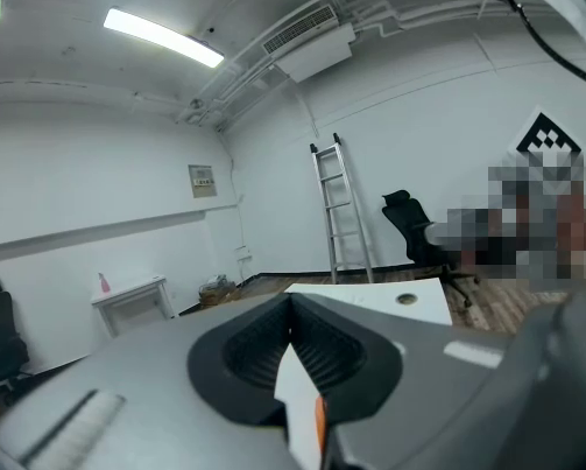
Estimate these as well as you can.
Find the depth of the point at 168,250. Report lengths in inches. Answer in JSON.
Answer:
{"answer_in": 72.3}
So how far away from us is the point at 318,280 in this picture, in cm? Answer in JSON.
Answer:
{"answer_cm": 226.7}
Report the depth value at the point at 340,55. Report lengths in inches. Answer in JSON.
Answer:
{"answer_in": 50.0}
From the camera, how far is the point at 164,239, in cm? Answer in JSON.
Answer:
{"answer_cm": 180.5}
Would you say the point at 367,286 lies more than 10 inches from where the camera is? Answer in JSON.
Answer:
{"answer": true}
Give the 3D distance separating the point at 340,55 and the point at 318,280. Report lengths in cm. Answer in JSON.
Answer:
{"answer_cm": 267.7}
